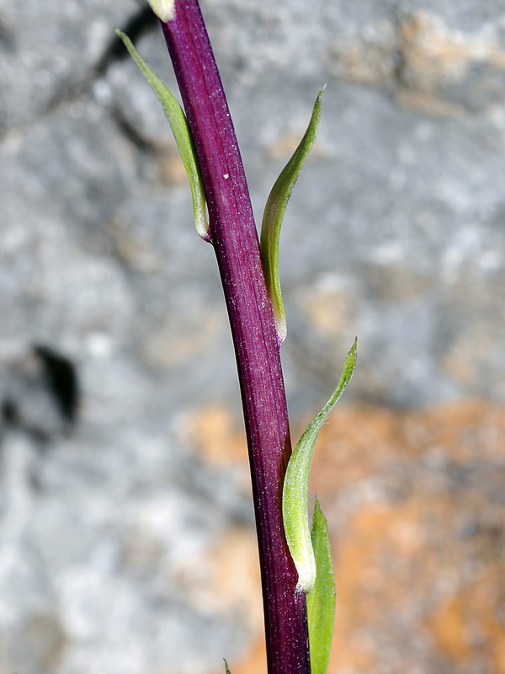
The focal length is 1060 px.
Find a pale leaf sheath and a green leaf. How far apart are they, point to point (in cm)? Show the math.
Pale leaf sheath: at (302, 486), depth ≈ 10.3 cm
Green leaf: at (278, 217), depth ≈ 10.3 cm
Gap across the image ≈ 2.6 cm
Depth gap = 10.3 − 10.3 = 0.0 cm
Straight-line distance = √(gap across the image² + depth gap²) = √(2.6² + 0.0²) = 2.6 cm
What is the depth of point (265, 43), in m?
0.150
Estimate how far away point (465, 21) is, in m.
0.145
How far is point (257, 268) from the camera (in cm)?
10.4
